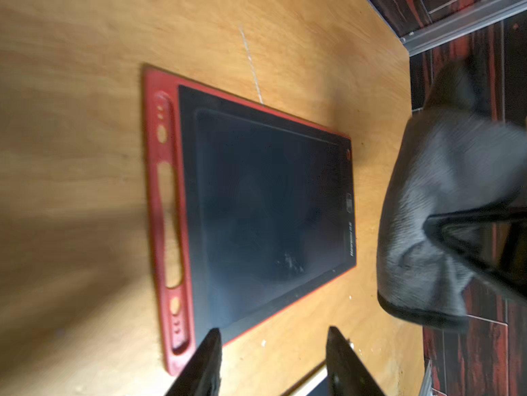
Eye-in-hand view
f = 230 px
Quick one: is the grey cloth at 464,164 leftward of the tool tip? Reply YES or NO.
NO
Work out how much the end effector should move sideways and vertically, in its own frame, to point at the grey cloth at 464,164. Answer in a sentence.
The sideways and vertical offset from the gripper's axis to the grey cloth at 464,164 is 0.13 m to the right and 0.04 m up.
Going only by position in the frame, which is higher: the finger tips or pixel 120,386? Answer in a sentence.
In the frame, the finger tips appear higher than pixel 120,386.
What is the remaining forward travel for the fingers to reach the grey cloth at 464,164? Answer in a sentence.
Along the tool axis, the grey cloth at 464,164 sits beyond the tool tip by 0.09 m.
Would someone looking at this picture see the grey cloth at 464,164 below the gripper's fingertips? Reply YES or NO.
NO.
